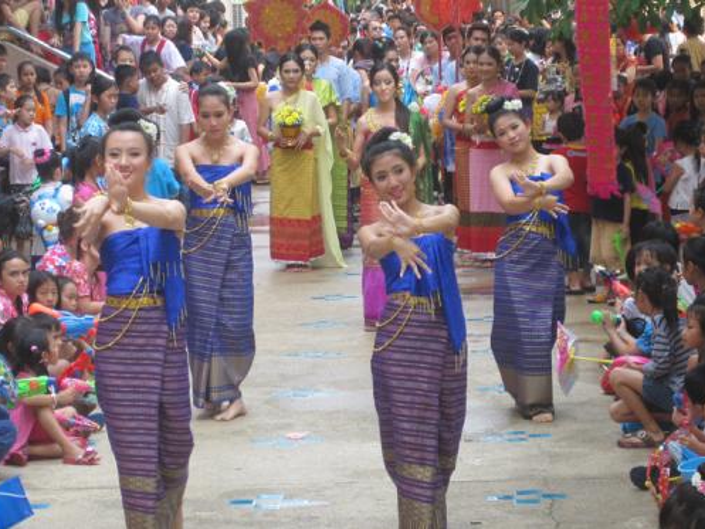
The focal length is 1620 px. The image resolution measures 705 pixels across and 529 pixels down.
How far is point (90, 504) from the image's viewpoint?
24.0ft

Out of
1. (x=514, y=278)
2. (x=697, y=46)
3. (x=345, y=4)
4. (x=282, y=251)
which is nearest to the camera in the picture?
(x=514, y=278)

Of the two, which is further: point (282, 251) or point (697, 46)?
point (697, 46)

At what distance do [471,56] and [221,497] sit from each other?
5.58m

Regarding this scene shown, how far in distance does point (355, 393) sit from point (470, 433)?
3.65 ft

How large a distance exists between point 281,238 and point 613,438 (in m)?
5.99

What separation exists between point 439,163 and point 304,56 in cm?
248

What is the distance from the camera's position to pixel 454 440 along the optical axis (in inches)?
255

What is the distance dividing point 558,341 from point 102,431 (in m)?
2.49

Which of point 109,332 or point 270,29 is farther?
point 270,29

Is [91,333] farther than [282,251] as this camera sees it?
No

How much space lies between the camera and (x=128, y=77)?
1436 centimetres

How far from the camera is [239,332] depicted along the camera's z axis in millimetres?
8913

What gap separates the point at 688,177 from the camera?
37.9 feet

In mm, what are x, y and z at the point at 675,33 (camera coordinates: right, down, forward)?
(4646, -3322, 23393)

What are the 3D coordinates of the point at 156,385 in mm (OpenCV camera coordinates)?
(-756, 466, 6258)

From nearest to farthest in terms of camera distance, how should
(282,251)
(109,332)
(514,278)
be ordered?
(109,332)
(514,278)
(282,251)

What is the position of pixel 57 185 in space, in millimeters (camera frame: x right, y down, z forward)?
(-2105, -567, 11545)

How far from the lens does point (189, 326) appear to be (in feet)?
29.0

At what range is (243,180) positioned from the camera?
28.6 feet

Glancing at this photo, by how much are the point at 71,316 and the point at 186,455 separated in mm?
2937

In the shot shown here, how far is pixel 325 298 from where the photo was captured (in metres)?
12.6

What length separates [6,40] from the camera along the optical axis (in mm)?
16553
